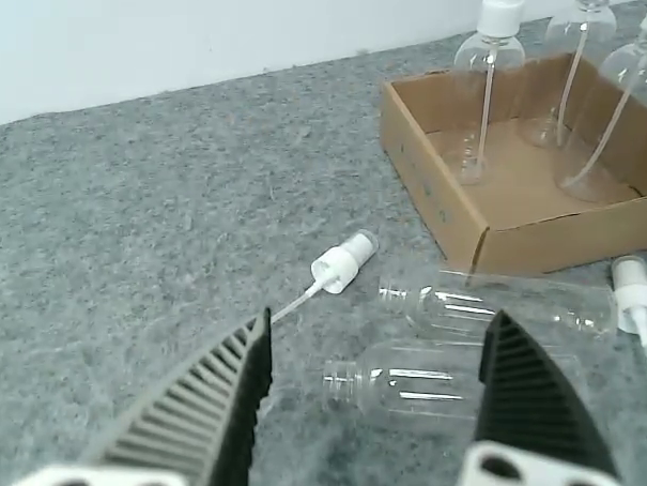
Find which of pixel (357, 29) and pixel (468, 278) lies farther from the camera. Pixel (357, 29).
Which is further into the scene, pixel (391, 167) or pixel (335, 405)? Pixel (391, 167).
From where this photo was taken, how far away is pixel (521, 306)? Around 10.4 inches.
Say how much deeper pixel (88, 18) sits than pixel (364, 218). Around 2.9 inches.
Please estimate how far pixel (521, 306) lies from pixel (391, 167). Around 5.1 inches.
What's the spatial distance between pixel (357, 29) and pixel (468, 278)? Around 11.8 inches.
